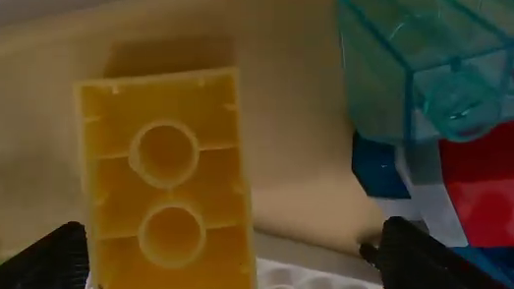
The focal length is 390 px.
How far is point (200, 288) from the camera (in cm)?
7.8
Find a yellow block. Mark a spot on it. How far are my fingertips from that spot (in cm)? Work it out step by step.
Where the fingertips would meet: pixel (235, 241), depth ≈ 9.5 cm
Yellow block: pixel (168, 197), depth ≈ 7.8 cm
Ahead = object depth - fingertip depth = 7.8 - 9.5 = -1.7 cm
Right of the fingertips ≈ -1.4 cm
Down from the fingertips ≈ -1.5 cm
Total distance = √(ahead² + right² + down²) = √((-1.7)² + (-1.4)² + (-1.5)²) = 2.7 cm
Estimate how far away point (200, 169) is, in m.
0.080
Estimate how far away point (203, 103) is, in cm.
7.9
